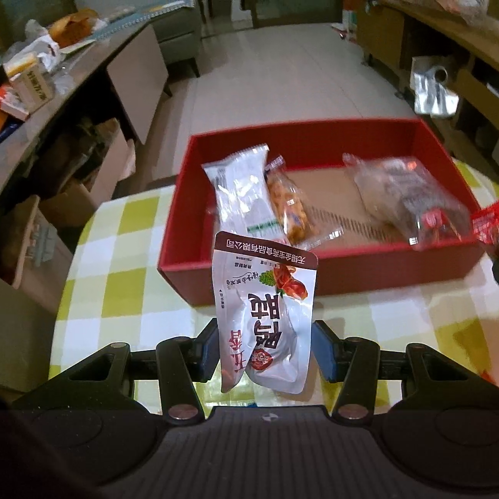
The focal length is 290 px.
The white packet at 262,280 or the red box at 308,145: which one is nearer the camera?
white packet
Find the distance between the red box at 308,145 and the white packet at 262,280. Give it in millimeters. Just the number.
224
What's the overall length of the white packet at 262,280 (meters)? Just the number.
0.081
